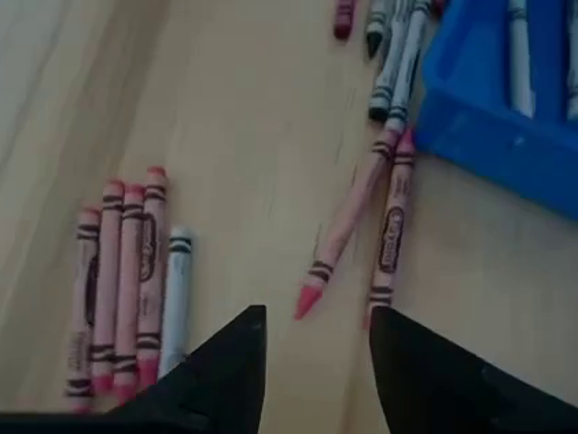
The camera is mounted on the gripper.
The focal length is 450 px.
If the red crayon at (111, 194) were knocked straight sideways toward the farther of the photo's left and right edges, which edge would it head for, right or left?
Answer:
right
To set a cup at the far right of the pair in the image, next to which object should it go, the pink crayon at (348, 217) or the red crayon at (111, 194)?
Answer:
the pink crayon
